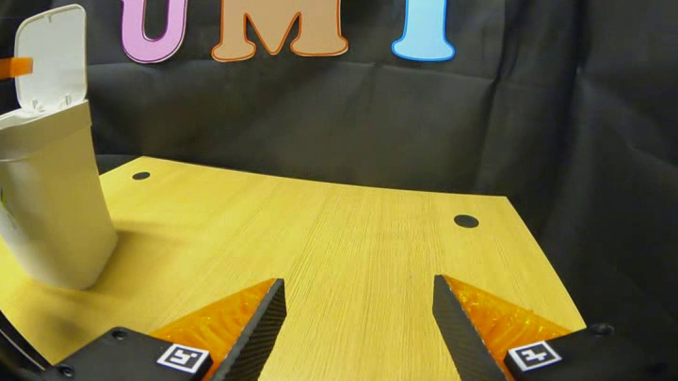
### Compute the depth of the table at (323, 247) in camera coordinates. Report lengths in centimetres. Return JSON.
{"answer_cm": 51.6}

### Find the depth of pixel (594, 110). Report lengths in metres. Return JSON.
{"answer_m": 0.586}

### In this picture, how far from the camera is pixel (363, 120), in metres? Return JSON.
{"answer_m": 0.763}

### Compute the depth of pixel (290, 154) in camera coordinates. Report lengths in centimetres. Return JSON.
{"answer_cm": 82.3}

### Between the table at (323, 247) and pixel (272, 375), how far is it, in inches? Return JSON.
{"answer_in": 10.8}

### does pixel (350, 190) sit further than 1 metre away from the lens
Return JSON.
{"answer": false}

